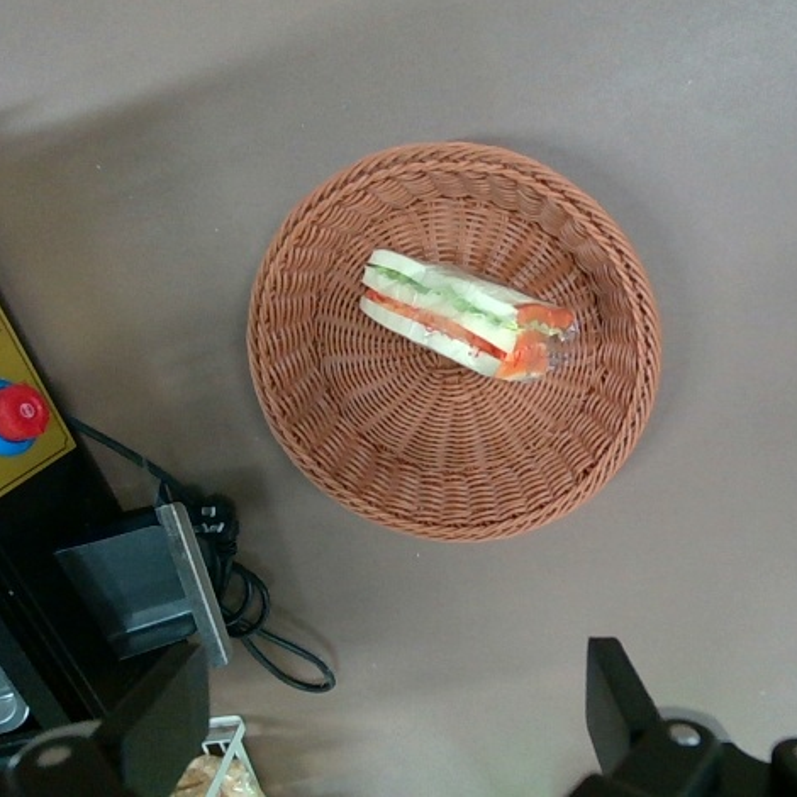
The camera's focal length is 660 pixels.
Question: Hey, quick one: is the basket near (x=453, y=473) or the sandwich the smaller object in real life?
A) the sandwich
B) the basket
Answer: A

Question: with the basket near (x=453, y=473) as reference, is the sandwich up or down in the image
A) down
B) up
Answer: B

